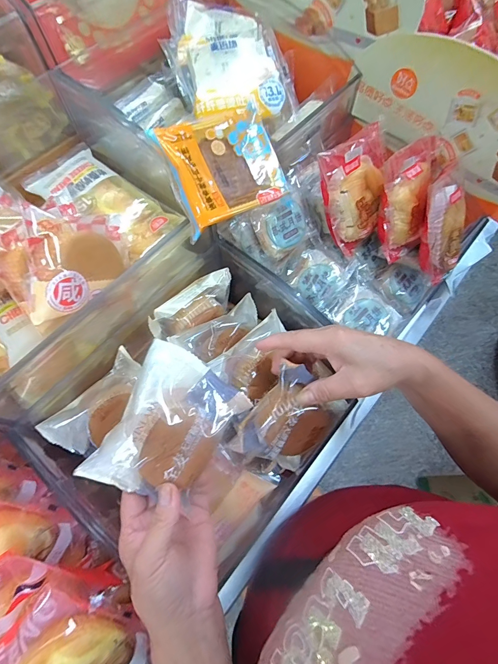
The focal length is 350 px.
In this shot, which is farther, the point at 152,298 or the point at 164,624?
the point at 152,298

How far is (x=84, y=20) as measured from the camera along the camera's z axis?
437mm

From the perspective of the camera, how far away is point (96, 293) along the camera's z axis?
0.33 m

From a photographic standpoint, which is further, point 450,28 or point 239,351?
point 450,28

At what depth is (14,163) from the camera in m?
0.44

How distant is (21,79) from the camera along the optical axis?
38.9cm

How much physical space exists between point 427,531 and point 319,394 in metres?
0.13

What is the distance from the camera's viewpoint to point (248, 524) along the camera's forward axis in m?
0.37

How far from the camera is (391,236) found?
423mm

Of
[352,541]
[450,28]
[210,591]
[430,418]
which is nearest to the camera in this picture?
[352,541]

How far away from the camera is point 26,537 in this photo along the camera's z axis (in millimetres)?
294

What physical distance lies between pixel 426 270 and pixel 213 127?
0.31 meters

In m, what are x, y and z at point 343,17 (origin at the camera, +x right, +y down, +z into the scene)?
(0.118, -0.394, 0.429)

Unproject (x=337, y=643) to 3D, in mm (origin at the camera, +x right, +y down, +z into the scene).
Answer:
(52, 184, 207)

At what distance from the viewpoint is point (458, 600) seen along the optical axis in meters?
0.19

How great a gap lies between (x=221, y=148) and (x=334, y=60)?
0.26 metres

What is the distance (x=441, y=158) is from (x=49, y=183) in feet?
1.69

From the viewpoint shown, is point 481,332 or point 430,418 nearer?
point 430,418

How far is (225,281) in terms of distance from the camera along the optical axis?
429mm

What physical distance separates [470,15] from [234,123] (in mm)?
341

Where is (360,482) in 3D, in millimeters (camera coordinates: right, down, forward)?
(382, 513, 1194)

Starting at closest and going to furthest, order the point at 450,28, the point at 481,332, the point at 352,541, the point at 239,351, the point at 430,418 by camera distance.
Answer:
1. the point at 352,541
2. the point at 430,418
3. the point at 239,351
4. the point at 450,28
5. the point at 481,332

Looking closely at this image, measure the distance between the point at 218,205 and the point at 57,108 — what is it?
0.903 ft
